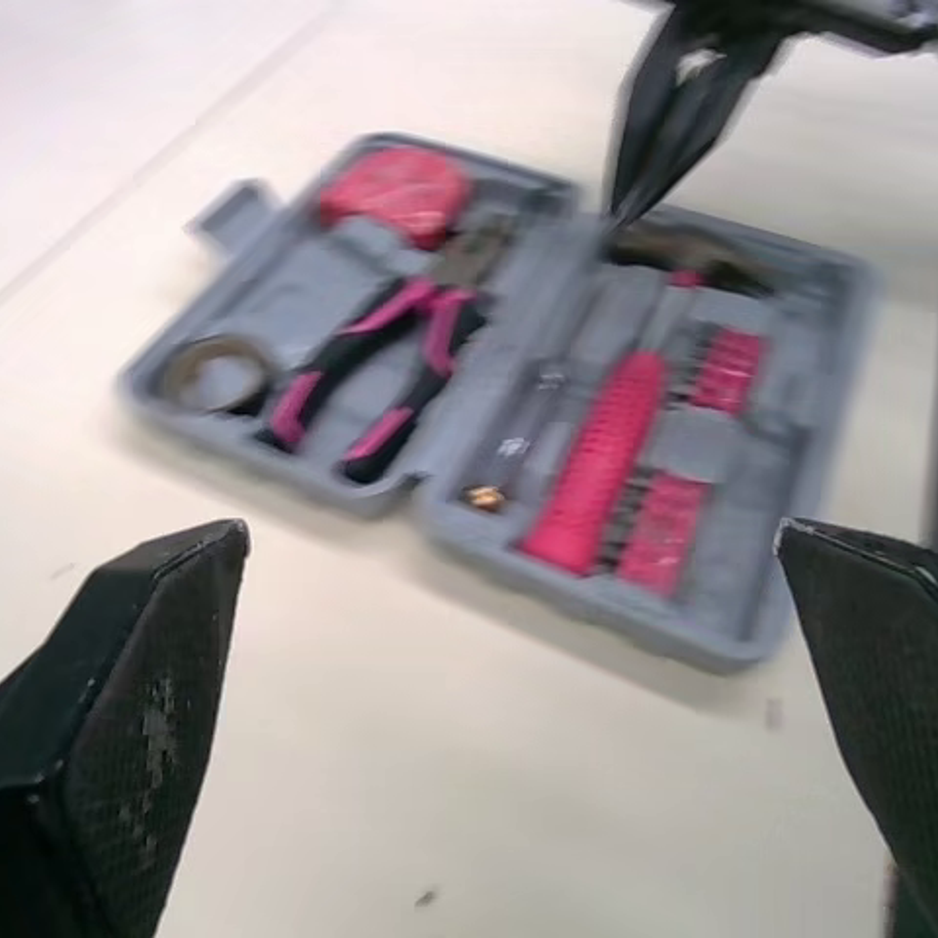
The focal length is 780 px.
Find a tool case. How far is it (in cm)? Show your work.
Pixel: (733, 464)
Endpoints: (193, 301), (824, 475)
Apparent size = sqrt((824 - 193)^2 + (475 - 301)^2) = 655 px
Actual size ≈ 24.4 cm
Distance = focal length * actual size / apparent size = 780 * 24.4 / 655 = 29.1 cm
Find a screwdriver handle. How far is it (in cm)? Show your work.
Pixel: (565, 538)
Endpoints: (573, 445), (627, 472)
Apparent size = sqrt((627 - 573)^2 + (472 - 445)^2) = 60 px
Actual size ≈ 2.0 cm
Distance = focal length * actual size / apparent size = 780 * 2.0 / 60 = 26.0 cm
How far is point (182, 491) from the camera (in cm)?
28.1
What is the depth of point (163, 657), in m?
0.073
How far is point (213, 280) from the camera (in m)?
0.313
